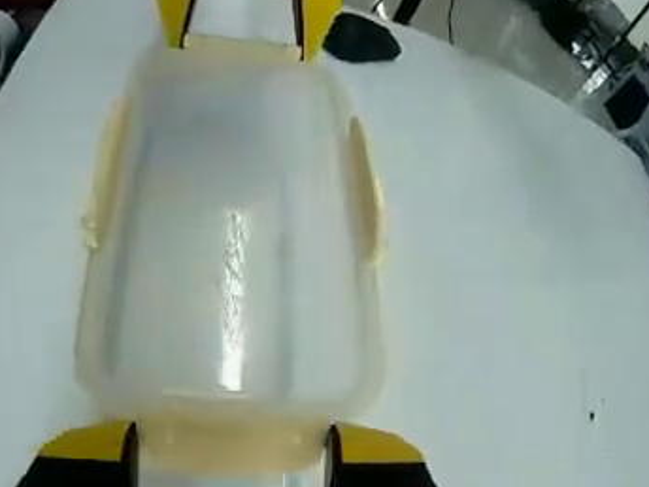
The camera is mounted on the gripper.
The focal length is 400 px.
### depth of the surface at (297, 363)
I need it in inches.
9.0

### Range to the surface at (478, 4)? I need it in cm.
260.4

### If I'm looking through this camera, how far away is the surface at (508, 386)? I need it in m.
0.297

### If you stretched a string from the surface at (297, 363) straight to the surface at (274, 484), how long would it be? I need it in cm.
7.5

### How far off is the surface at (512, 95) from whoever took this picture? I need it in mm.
518

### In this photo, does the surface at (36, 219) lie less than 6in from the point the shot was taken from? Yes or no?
no

